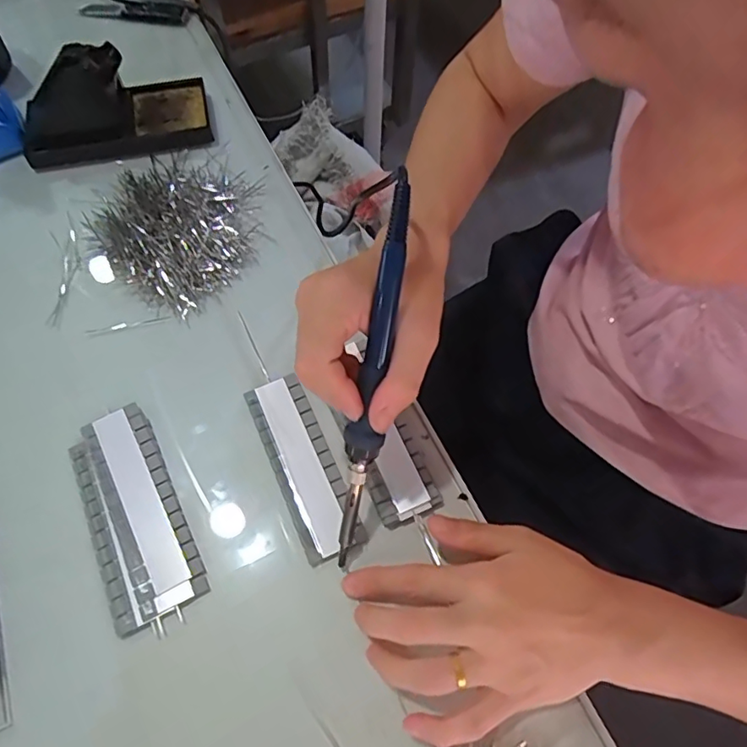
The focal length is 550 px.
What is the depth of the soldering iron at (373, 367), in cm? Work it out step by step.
Edges: (393, 172), (345, 567)
True span across the view ≈ 21.5 cm
Span in pixels = √((393 − 345)² + (567 − 172)²) = 398 px
Distance from the camera = focal length × true span / span in pixels = 550 × 21.5 / 398 = 29.7 cm
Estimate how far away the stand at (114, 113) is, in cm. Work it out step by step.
Edges: (25, 116), (206, 93)
True span across the view ≈ 15.9 cm
Span in pixels = √((206 − 25)² + (116 − 93)²) = 182 px
Distance from the camera = focal length × true span / span in pixels = 550 × 15.9 / 182 = 48.0 cm
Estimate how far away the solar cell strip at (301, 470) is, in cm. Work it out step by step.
Edges: (268, 382), (336, 554)
True span across the view ≈ 12.2 cm
Span in pixels = √((336 − 268)² + (554 − 382)²) = 185 px
Distance from the camera = focal length × true span / span in pixels = 550 × 12.2 / 185 = 36.3 cm
